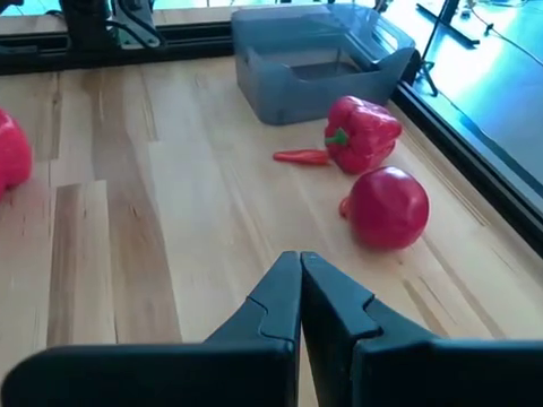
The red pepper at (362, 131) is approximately 7.4 cm in width.
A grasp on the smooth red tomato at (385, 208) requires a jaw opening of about 6.7 cm.
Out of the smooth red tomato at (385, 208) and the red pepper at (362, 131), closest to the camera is the smooth red tomato.
